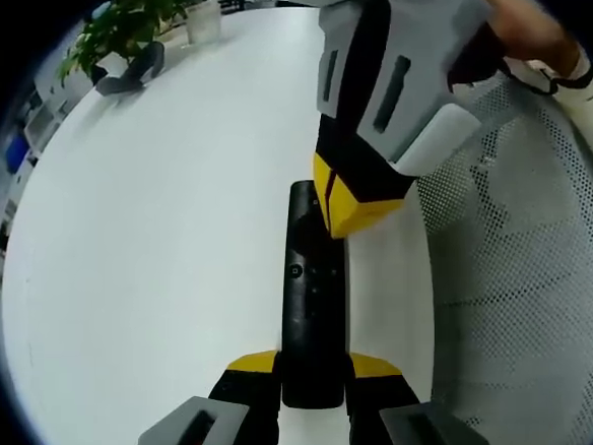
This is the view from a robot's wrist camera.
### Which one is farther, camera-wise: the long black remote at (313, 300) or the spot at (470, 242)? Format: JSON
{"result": "spot at (470, 242)"}

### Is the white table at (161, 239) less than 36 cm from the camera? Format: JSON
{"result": true}

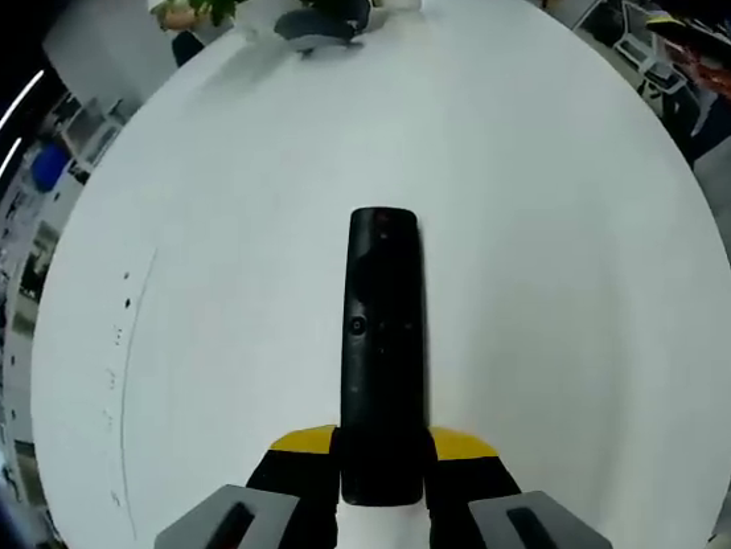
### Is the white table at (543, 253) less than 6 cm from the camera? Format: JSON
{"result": false}

